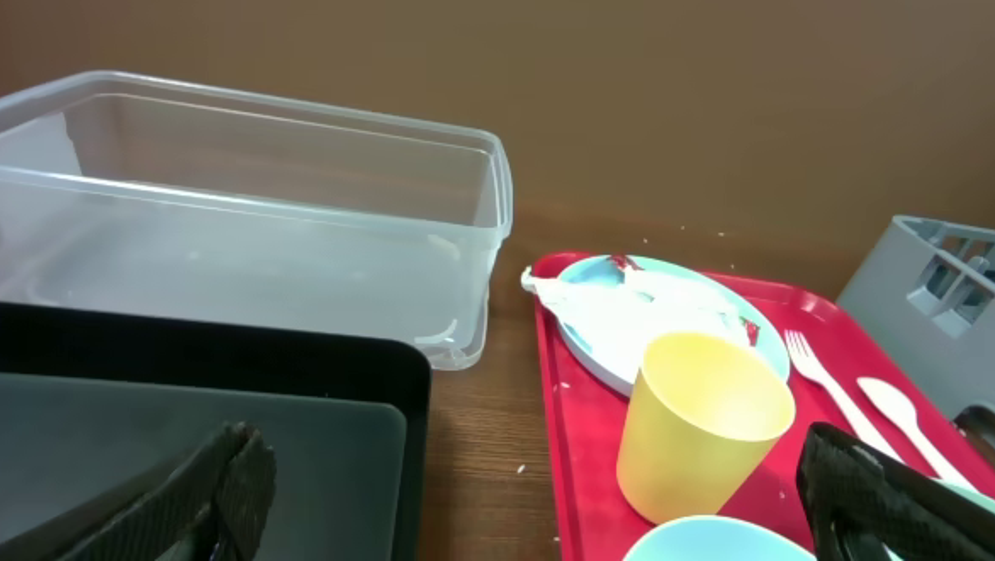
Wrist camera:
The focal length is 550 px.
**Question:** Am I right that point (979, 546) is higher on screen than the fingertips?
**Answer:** No.

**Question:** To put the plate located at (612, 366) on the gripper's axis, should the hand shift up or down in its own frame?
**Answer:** Down.

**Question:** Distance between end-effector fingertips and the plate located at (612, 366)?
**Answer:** ~11.7 inches.

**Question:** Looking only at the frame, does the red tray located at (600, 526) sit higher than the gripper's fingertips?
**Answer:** No.

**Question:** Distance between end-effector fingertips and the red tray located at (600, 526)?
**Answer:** ~8.4 inches.

